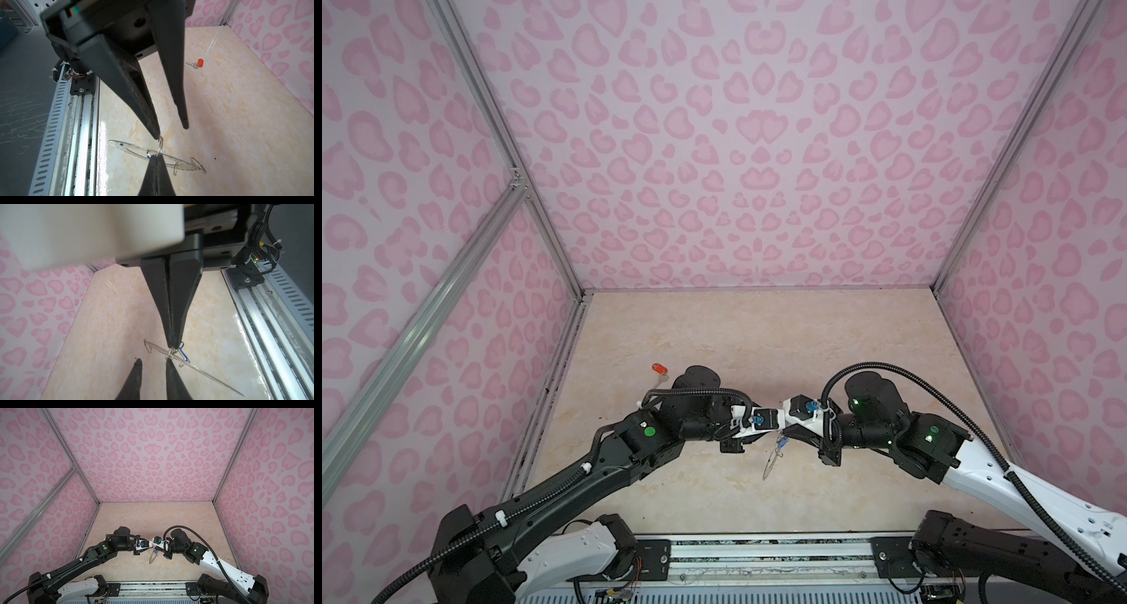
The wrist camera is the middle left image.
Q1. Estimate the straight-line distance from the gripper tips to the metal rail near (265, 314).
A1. 0.321m.

